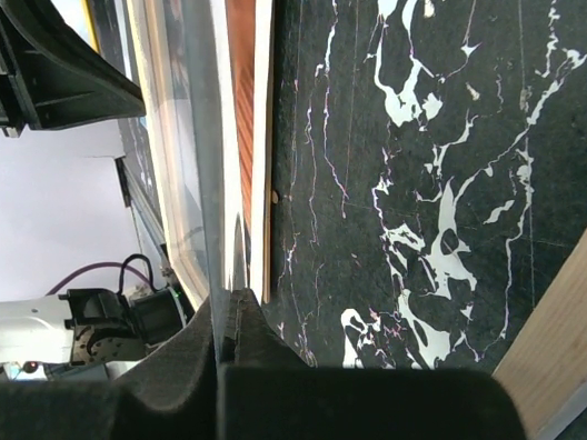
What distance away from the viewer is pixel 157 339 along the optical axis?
1.798ft

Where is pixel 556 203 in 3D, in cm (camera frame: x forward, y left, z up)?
(11.7, -6.1, 0.4)

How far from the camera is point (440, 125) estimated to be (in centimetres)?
14.2

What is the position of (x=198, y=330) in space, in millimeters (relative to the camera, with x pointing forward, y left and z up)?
(102, 21, -24)

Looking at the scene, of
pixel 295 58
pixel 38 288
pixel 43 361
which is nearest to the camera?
pixel 295 58

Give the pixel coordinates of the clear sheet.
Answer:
[196, 136]

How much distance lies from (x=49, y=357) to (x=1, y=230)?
365 mm

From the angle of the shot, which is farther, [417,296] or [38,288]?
[38,288]

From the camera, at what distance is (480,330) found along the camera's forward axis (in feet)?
0.494

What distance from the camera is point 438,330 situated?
169 mm

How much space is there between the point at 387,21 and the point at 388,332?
11.6 centimetres

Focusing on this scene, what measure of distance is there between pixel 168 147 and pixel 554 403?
1.041 ft

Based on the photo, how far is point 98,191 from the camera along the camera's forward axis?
80.5cm

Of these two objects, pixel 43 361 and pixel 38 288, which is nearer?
pixel 43 361

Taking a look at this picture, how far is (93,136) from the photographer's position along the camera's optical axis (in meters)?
0.748

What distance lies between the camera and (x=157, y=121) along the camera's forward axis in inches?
14.47

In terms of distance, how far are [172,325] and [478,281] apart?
46.9cm

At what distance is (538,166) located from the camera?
0.390ft
